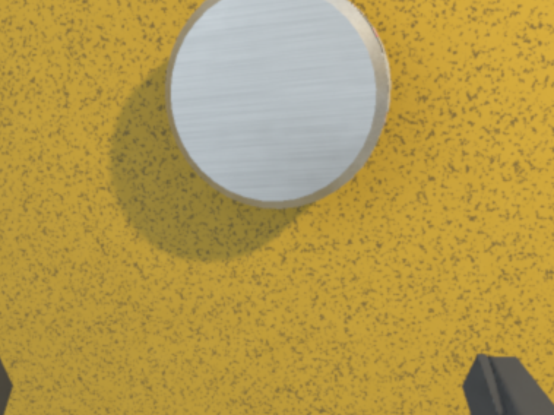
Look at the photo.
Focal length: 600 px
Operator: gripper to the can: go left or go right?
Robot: right
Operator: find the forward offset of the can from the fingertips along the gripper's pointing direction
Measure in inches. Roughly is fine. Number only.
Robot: 5
